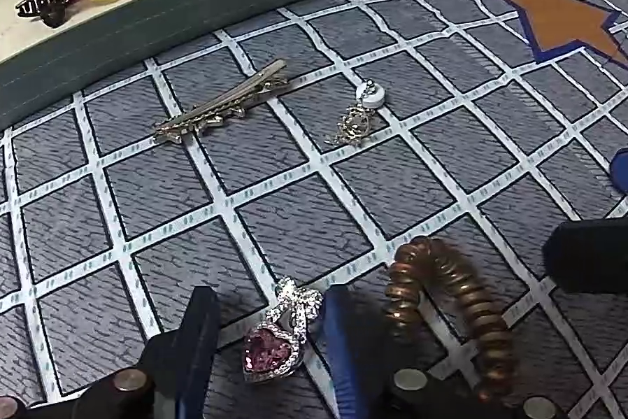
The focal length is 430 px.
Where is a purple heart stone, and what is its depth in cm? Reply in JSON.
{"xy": [263, 351], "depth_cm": 12.0}
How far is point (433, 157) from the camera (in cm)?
16.2
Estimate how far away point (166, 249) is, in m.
0.143
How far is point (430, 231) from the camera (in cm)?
14.2
